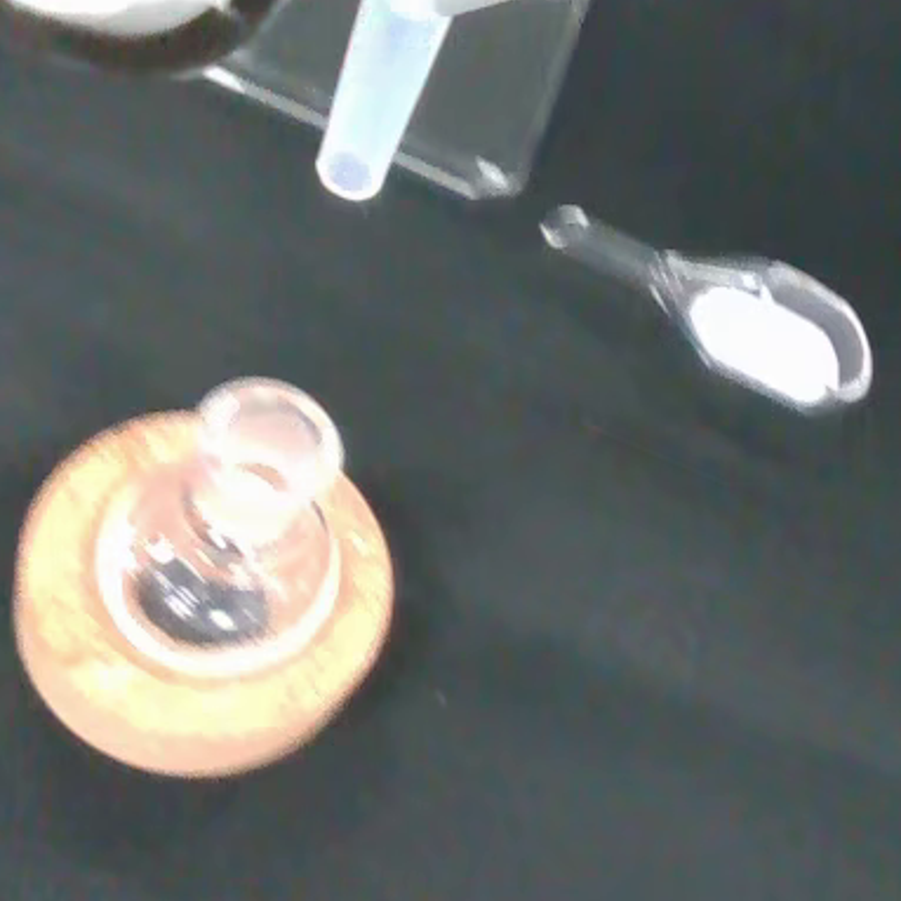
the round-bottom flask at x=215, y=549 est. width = 1.9 inches.
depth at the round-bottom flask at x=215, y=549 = 11.5 inches.
